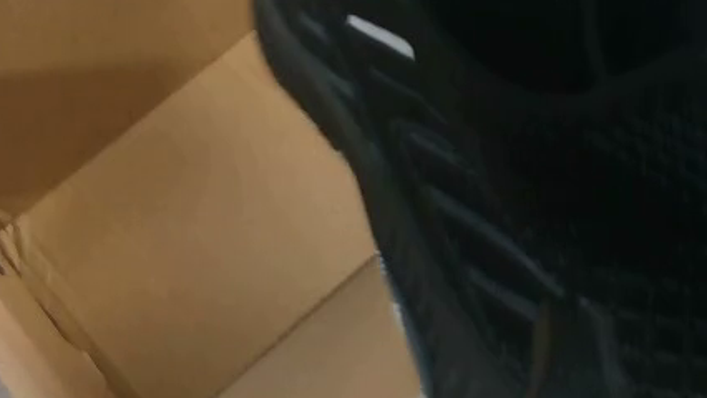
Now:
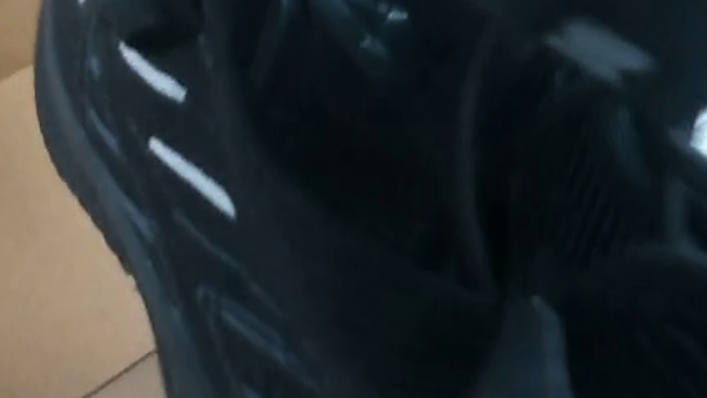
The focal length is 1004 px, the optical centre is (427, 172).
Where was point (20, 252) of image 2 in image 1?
[228, 221]
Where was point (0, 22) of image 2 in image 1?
[182, 27]
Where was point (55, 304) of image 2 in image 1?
[264, 259]
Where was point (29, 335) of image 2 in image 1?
[246, 288]
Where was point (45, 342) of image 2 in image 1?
[261, 292]
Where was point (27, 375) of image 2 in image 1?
[251, 320]
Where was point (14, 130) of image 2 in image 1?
[205, 119]
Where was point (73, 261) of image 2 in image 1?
[273, 222]
